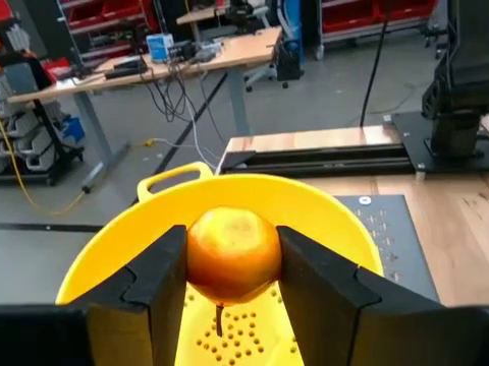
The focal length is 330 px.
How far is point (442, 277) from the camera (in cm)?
36.3
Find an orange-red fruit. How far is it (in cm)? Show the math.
Pixel: (234, 247)
Endpoints: (234, 208), (234, 303)
Size in pixels = 303 - 208 = 95 px
Real size ≈ 2.7 cm
Distance = focal length · real size / size in pixels = 330 · 2.7 / 95 = 9.4 cm
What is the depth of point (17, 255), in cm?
204.7
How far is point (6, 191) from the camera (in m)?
2.84
